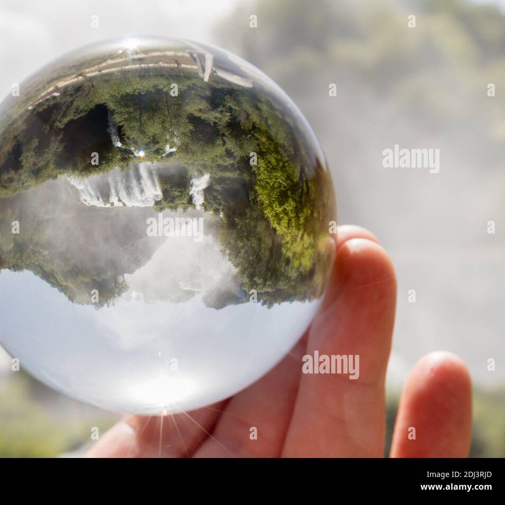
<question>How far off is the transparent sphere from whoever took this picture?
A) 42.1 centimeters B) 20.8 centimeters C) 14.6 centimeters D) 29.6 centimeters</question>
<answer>C)</answer>
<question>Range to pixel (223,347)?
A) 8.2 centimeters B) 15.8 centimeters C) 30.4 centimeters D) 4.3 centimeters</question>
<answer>B)</answer>
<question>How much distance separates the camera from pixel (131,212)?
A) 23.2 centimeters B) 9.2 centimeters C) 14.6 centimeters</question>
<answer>C)</answer>
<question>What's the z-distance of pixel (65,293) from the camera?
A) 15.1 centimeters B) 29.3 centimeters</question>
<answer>A)</answer>
